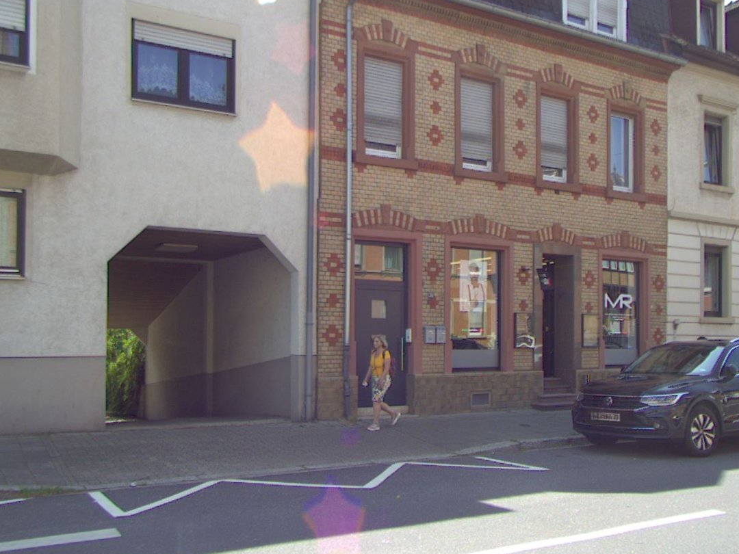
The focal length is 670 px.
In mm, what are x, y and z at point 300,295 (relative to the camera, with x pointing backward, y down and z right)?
(-11839, 324, -1233)

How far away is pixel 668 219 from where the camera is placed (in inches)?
669

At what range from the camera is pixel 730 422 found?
995 cm

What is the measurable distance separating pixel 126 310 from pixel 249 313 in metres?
7.62

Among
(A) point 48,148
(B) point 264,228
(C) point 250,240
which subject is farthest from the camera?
(C) point 250,240

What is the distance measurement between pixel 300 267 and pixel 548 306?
6.61 m

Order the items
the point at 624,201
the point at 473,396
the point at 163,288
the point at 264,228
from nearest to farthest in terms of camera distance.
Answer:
1. the point at 264,228
2. the point at 473,396
3. the point at 624,201
4. the point at 163,288

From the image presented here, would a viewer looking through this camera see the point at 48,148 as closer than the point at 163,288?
Yes

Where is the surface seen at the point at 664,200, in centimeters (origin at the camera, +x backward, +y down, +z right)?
(-1694, -176, 714)

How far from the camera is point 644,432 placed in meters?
9.29

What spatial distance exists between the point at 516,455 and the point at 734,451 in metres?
3.32

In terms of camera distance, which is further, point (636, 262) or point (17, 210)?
point (636, 262)

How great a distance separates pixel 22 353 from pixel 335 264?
209 inches

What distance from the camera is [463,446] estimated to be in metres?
10.1

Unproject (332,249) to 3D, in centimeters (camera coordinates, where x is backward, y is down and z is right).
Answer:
(-1216, -47, -69)

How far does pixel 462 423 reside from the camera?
11.9 m

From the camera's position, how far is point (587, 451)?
994 centimetres

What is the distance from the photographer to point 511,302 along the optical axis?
46.8 feet

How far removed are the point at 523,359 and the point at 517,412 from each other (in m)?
1.35

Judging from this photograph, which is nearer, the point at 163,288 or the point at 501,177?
the point at 501,177

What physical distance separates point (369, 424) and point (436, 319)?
2.90 meters

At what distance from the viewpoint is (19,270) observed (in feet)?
31.4

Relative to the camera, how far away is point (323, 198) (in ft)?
39.7
